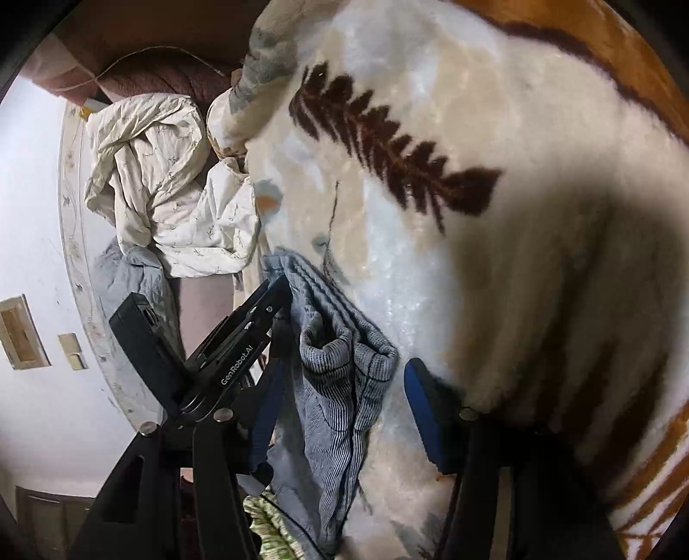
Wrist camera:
- Ranking pixel [269, 206] and pixel [234, 196] by distance from the camera, which comes out farther? Reply in plain English.
- Comparing pixel [234, 196] and pixel [269, 206], the more distant object is pixel [234, 196].
- Quick one: depth of pixel [498, 314]? Reply in plain English.
- The image puts pixel [498, 314] at a depth of 2.8 inches.
- At what distance from the camera does pixel [432, 101] appear? Reply in plain English.
- The camera is separated from pixel [432, 101] by 3.0 inches.
- Checking: how far is pixel [435, 172] from my camera right now? Reply in plain English.
- From the viewpoint of this photo, pixel [435, 172] is 3.4 inches away.
- Estimate the camera's range to pixel [341, 151]. Reply in plain English.
- From where the picture was taken, pixel [341, 151] is about 5.5 inches away.
- Quick one: depth of pixel [448, 131]? Reply in plain English.
- The range from the camera to pixel [448, 131] is 2.9 inches.
- Not the pixel distance, the real one: how far is pixel [498, 314] from pixel [341, 151]? Reply in plain English.
- The direct distance between pixel [498, 314] and pixel [341, 151] works out to 4.8 inches.
- Quick check: how far is pixel [269, 206] from pixel [448, 131]? Reply in plain English.
- Pixel [269, 206] and pixel [448, 131] sit about 8.2 inches from each other.
